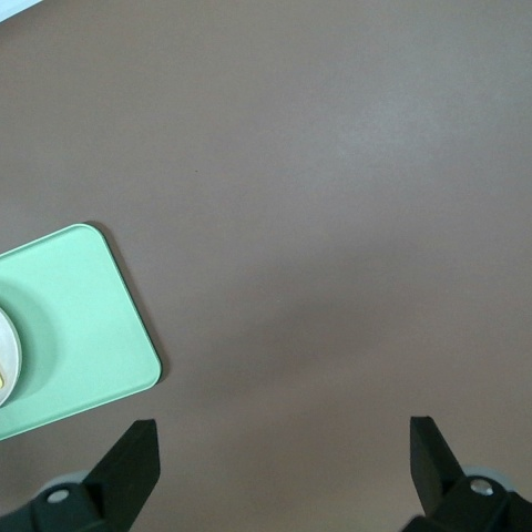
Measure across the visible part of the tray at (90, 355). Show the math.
True size ≈ 26.7 cm
Opposite edges: (5, 253), (62, 416)
Size in the image = √((62 - 5)² + (416 - 253)²) = 173 px
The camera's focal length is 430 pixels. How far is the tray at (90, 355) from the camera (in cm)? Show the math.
Depth = focal length · true size / size in the image = 430 · 26.7 / 173 = 66.4 cm
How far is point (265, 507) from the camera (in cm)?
68.1
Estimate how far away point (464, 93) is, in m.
0.56
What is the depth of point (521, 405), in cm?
62.2
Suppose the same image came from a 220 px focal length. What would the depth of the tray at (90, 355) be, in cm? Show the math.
Depth = focal length · true size / size in the image = 220 · 26.7 / 173 = 34.0 cm
